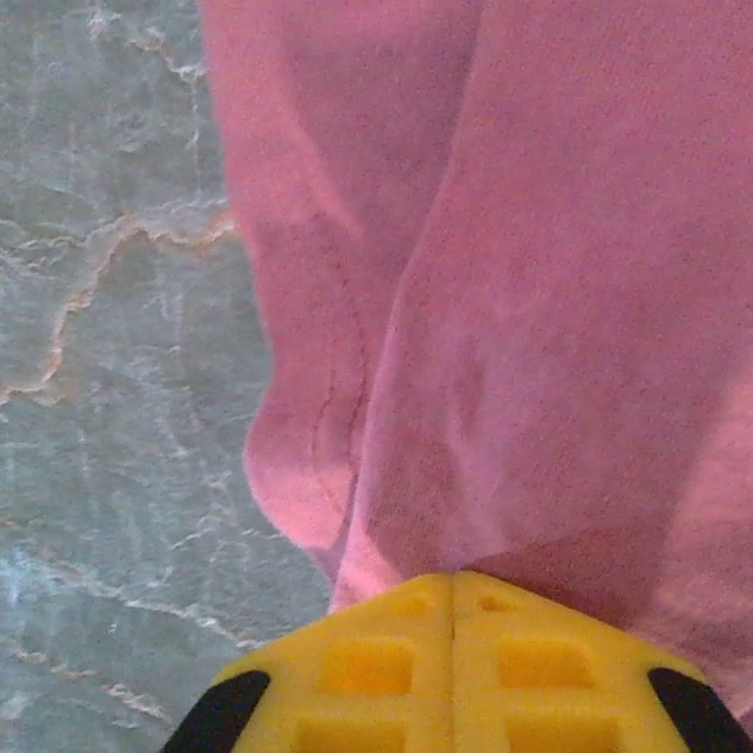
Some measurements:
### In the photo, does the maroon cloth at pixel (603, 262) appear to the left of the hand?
nope

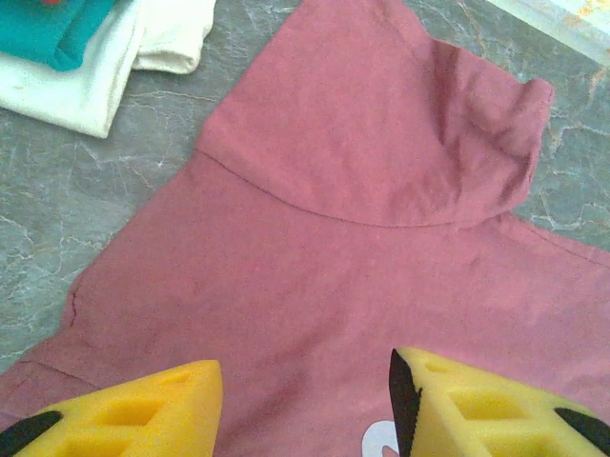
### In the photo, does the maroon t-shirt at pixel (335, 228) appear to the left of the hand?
nope

